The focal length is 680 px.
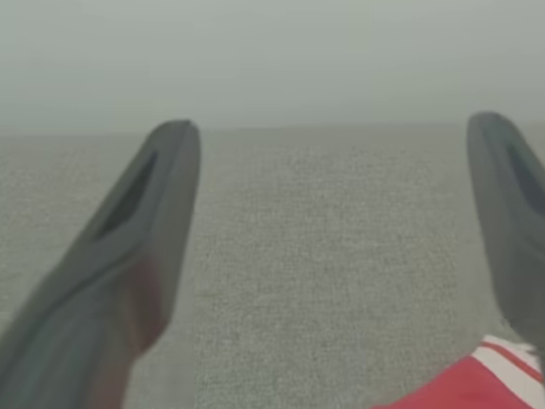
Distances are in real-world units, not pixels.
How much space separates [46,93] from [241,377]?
0.452 metres

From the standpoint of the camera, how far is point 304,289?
35.5 centimetres

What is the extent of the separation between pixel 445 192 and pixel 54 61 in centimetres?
40.9

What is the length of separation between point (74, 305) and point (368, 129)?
43.8 centimetres

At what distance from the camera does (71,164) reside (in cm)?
47.3

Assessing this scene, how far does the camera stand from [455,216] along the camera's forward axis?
39.8cm

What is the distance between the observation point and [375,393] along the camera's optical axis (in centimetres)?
30.2

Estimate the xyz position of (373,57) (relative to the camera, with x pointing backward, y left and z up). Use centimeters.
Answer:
(-65.1, -9.8, 14.5)

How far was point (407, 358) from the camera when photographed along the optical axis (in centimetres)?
31.5

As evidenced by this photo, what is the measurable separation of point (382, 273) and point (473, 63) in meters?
0.374

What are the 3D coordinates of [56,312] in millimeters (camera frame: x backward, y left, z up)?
(-76, 22, -11)

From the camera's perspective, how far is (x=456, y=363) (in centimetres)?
30.4

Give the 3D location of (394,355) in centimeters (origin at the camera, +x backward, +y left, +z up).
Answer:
(-31.7, -5.6, -6.8)

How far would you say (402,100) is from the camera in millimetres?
679

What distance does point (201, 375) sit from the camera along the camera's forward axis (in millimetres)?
315

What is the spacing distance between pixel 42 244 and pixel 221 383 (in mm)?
143

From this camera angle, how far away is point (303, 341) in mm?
327
